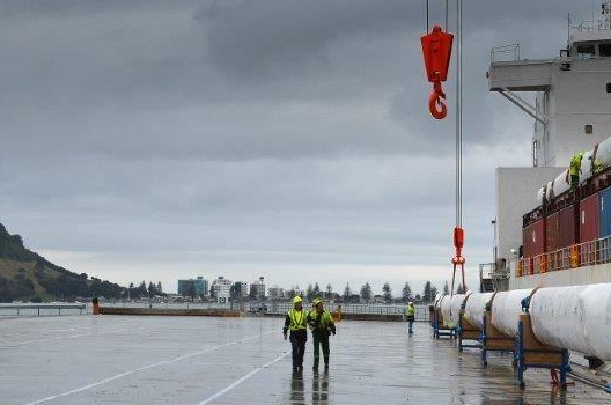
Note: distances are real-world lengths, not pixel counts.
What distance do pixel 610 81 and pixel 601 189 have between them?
26.1m

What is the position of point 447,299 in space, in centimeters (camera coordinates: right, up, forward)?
(748, -508, 6808)

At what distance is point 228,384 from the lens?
31.9m

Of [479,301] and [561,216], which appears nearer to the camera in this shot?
[479,301]

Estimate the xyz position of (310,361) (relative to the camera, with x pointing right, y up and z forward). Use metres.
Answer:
(0.17, -5.26, 42.83)

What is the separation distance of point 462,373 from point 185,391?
1198 centimetres

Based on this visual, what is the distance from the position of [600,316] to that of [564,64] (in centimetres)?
5811

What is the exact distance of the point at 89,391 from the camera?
95.2 ft

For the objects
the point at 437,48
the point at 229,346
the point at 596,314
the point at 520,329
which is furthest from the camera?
the point at 229,346

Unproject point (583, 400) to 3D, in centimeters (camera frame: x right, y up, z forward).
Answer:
(654, -465, 3047)

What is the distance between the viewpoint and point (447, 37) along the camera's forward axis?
145 feet

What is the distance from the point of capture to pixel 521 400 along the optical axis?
96.9ft

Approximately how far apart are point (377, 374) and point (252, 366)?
444cm

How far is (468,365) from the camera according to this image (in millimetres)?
43470

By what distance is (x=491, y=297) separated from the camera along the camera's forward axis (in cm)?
4564

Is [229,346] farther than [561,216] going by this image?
No

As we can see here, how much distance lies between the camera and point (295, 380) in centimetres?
3355

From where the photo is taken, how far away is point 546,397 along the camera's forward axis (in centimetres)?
3090

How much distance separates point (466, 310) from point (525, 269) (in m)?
26.4

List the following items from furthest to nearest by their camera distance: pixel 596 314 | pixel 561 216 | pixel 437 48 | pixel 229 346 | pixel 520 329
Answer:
pixel 561 216 > pixel 229 346 > pixel 437 48 > pixel 520 329 > pixel 596 314

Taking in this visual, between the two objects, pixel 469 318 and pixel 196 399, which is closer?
pixel 196 399

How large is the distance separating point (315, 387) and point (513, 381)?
7034 mm

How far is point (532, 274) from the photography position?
7372 cm
